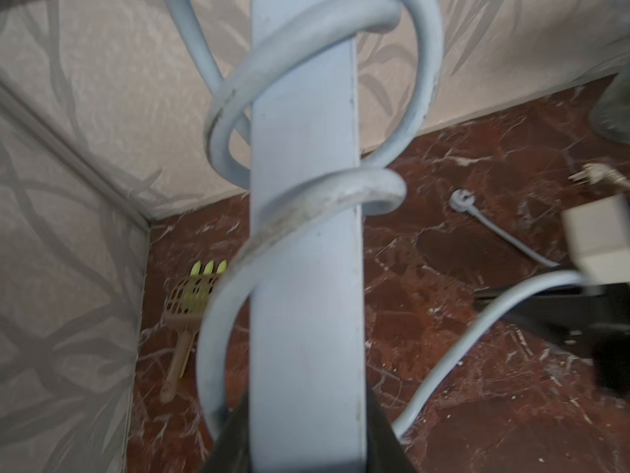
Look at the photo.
[request] The point at (x=595, y=34) nearer to the lens than the point at (x=111, y=140)?
[reply] No.
[request] Looking at this photo, is the point at (x=402, y=332) farther from the camera than the point at (x=316, y=232)?
[reply] Yes.
[request] From the camera, how far is the point at (x=89, y=354)? No need to be exact.
[reply] Roughly 40 cm.
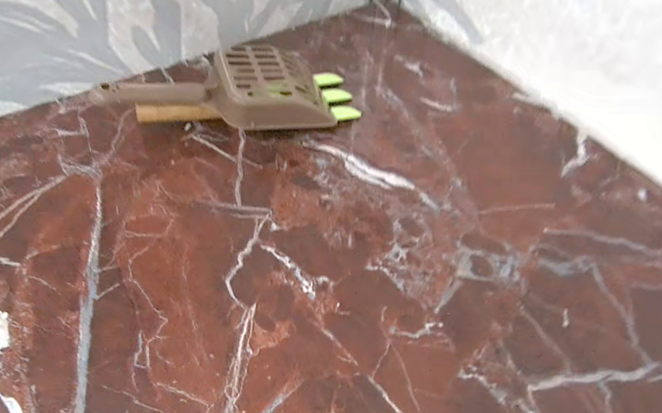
[request] The point at (x=66, y=402) nearer to the lens than the point at (x=398, y=327)?
[reply] Yes.
[request] Looking at this photo, is the point at (x=378, y=277) farther from the camera than the point at (x=523, y=22)?
[reply] No.
[request] From the camera, how far is the point at (x=190, y=43)? No need to be exact.
[reply] Roughly 58 cm.
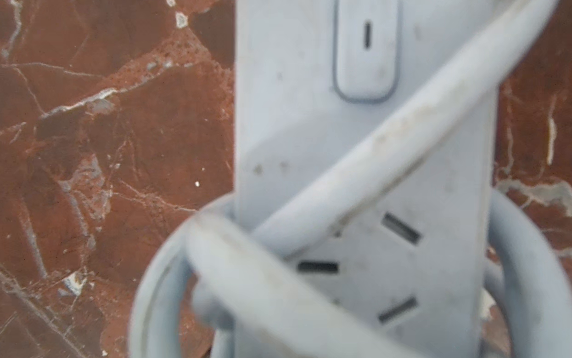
[request] The point at (x=223, y=13) nearer to the lens than the point at (x=37, y=264)?
[reply] Yes.
[request] Looking at this photo, is the point at (x=226, y=81) farther from the camera than the point at (x=551, y=266)?
[reply] Yes.
[request] From the camera, how far is the point at (x=120, y=113)? No need to be exact.
[reply] Roughly 15 cm.
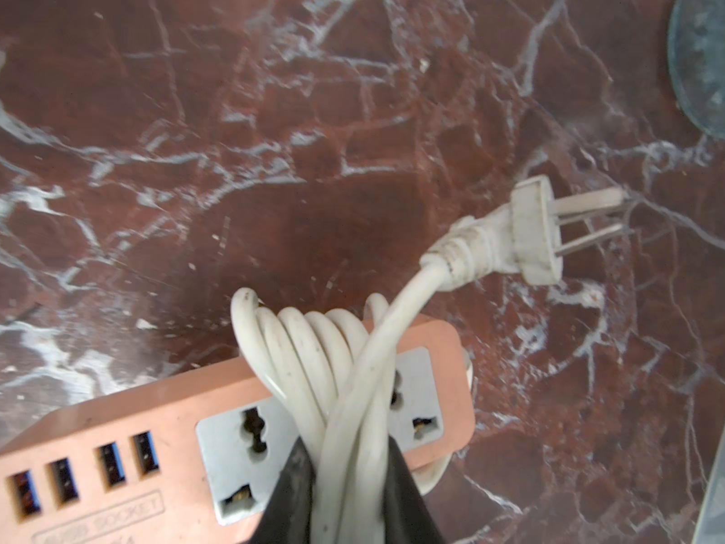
[request] The point at (x=304, y=443) nearer to the lens than the point at (x=104, y=201)?
[reply] Yes.
[request] Looking at this photo, is the point at (x=85, y=87) farther from the camera than the point at (x=625, y=432)?
[reply] No.
[request] From the camera, how far is the point at (x=505, y=454)? No need to be exact.
[reply] Roughly 22 cm.
